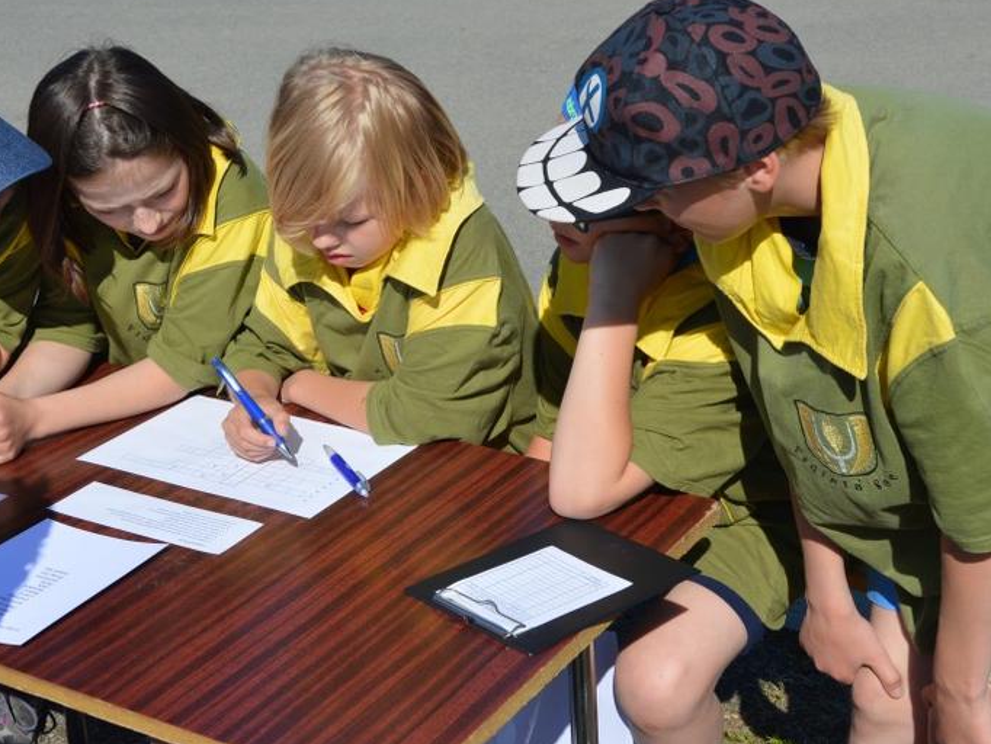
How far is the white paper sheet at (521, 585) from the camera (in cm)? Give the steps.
Opposite edges: (434, 597), (631, 584)
Actual span parallel to the image plane ≈ 25.2 cm
Span in pixels = √((631 − 434)² + (597 − 584)²) = 197 px
Focal length ≈ 1600 px
Depth = focal length × actual span ÷ span in pixels = 1600 × 25.2 ÷ 197 = 204.7 cm
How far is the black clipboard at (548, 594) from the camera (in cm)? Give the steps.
Opposite edges: (407, 592), (689, 567)
Actual span parallel to the image plane ≈ 36.9 cm
Span in pixels = √((689 − 407)² + (592 − 567)²) = 283 px
Depth = focal length × actual span ÷ span in pixels = 1600 × 36.9 ÷ 283 = 208.6 cm
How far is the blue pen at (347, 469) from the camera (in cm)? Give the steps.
Opposite edges: (322, 448), (370, 491)
Actual span parallel to the image plane ≈ 9.6 cm
Span in pixels = √((370 − 322)² + (491 − 448)²) = 64 px
Depth = focal length × actual span ÷ span in pixels = 1600 × 9.6 ÷ 64 = 240.0 cm
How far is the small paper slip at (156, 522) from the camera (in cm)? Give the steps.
Opposite edges: (65, 497), (242, 541)
Actual span parallel to the image plane ≈ 26.5 cm
Span in pixels = √((242 − 65)² + (541 − 497)²) = 182 px
Depth = focal length × actual span ÷ span in pixels = 1600 × 26.5 ÷ 182 = 233.0 cm
